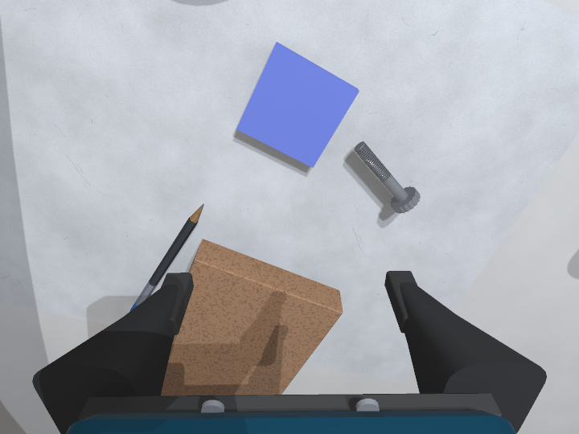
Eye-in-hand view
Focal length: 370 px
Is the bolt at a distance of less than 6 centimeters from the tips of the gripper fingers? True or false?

false

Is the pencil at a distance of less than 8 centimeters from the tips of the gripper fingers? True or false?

false

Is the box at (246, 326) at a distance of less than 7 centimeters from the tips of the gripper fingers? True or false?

false

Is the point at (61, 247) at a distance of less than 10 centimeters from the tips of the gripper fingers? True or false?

false

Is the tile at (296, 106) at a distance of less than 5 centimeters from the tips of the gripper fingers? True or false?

false

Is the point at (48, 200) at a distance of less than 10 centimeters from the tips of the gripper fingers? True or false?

false

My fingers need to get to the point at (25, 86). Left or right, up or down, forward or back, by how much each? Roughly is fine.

15 centimeters left / 4 centimeters up / 12 centimeters forward

